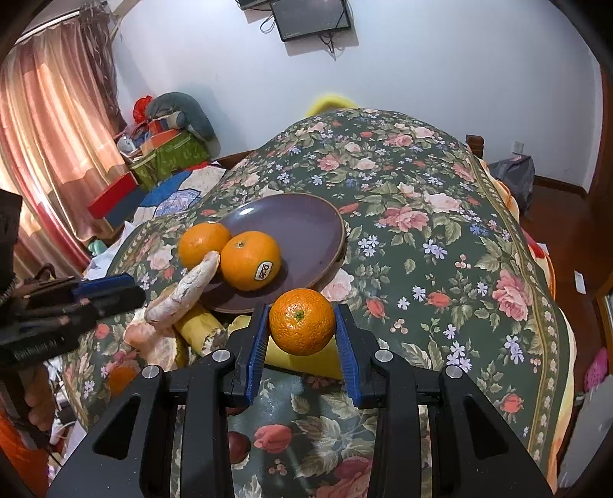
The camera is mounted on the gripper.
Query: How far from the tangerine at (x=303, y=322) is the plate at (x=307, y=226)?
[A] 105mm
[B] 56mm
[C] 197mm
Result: [C]
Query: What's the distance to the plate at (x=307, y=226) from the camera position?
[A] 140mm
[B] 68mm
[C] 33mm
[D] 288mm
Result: [D]
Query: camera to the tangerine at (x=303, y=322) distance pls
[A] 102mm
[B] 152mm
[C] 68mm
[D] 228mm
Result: [A]
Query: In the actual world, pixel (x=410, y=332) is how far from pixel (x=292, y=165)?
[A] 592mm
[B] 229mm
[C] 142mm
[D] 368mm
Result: [D]
